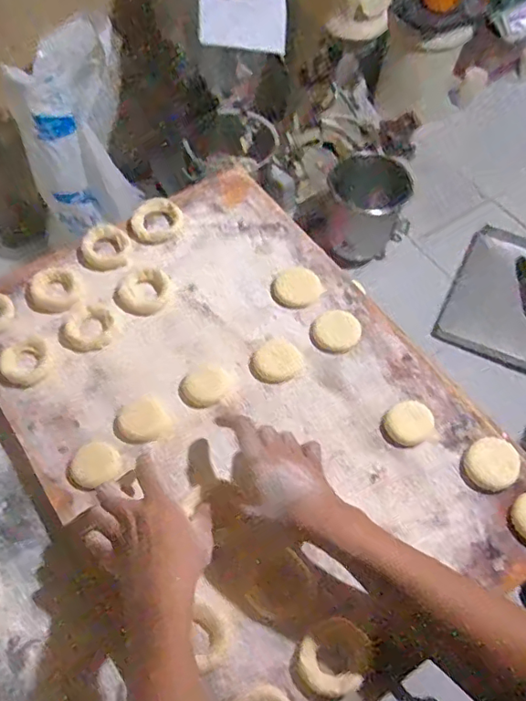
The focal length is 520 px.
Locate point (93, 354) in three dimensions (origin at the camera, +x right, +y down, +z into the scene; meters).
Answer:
(-0.196, 0.006, 0.590)

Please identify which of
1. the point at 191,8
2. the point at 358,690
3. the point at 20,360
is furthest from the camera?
the point at 191,8

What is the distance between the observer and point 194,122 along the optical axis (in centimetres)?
168.1

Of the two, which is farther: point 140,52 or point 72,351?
point 140,52

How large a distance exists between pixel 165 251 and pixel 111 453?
27.9cm

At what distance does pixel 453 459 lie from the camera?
0.538 m

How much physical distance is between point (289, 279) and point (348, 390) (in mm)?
161

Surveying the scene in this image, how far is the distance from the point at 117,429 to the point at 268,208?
0.364m

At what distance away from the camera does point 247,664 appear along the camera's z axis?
1.406 ft

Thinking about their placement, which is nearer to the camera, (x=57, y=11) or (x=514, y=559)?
(x=514, y=559)

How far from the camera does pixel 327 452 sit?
0.544 m

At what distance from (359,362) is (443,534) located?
8.06 inches

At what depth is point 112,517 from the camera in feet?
1.409

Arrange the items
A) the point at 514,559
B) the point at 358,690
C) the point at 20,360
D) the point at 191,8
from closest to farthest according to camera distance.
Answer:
the point at 358,690
the point at 514,559
the point at 20,360
the point at 191,8

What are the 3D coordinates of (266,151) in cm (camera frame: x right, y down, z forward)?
(0.6, -60.9, 170.3)

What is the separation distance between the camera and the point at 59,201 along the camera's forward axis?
1.547 metres

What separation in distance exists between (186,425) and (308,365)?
15.5cm

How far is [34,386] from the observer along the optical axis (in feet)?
1.844

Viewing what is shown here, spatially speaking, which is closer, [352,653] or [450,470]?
[352,653]

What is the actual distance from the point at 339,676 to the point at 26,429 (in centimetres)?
39.6

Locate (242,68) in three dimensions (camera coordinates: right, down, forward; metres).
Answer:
(-0.060, -0.756, 1.518)

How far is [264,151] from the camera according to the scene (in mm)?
1705

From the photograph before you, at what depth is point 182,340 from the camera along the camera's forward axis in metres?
0.609
